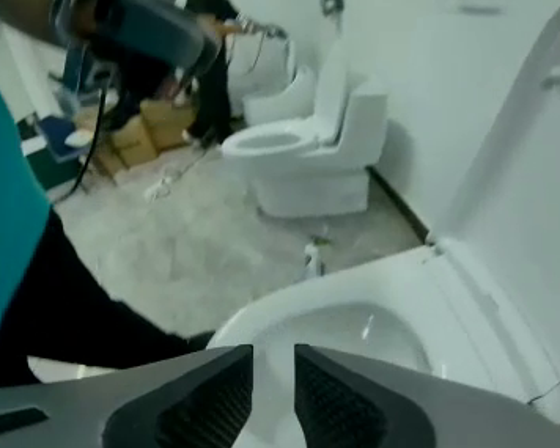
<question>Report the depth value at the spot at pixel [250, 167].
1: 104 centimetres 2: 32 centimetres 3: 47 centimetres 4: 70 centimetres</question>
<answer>1</answer>
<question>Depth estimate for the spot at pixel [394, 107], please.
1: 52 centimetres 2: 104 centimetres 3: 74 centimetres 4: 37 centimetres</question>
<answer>2</answer>
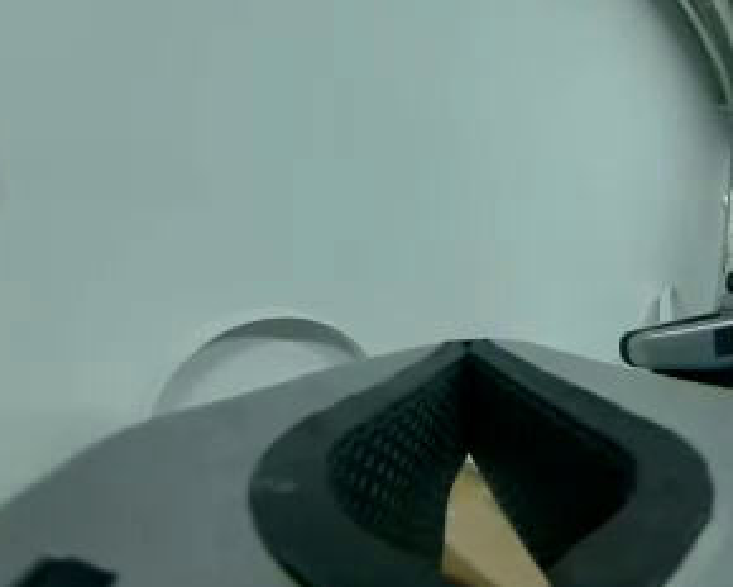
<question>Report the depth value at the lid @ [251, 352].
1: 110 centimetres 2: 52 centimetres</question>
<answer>2</answer>
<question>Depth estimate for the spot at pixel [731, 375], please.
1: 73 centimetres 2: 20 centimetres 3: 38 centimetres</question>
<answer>2</answer>
